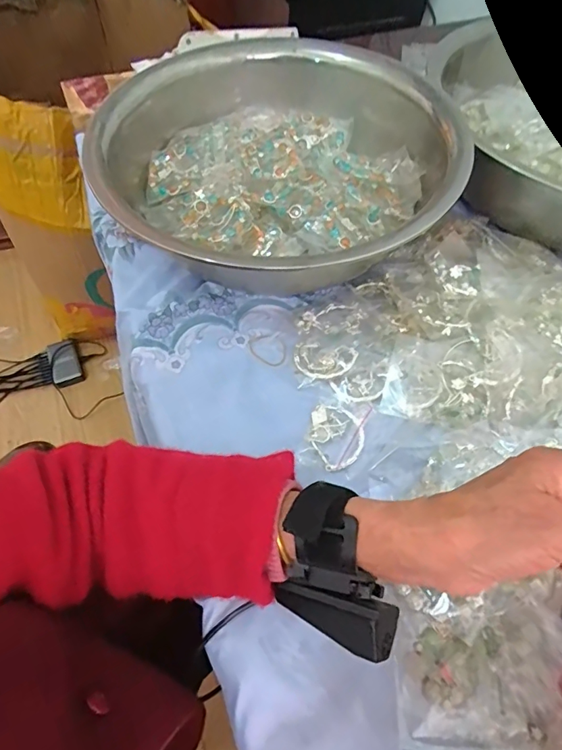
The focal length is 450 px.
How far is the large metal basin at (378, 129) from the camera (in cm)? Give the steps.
Opposite edges: (81, 162), (474, 162)
Actual size ≈ 41.4 cm
Size in the image = 474 − 81 = 393 px
Depth = focal length × actual size ÷ size in the image = 450 × 41.4 ÷ 393 = 47.4 cm
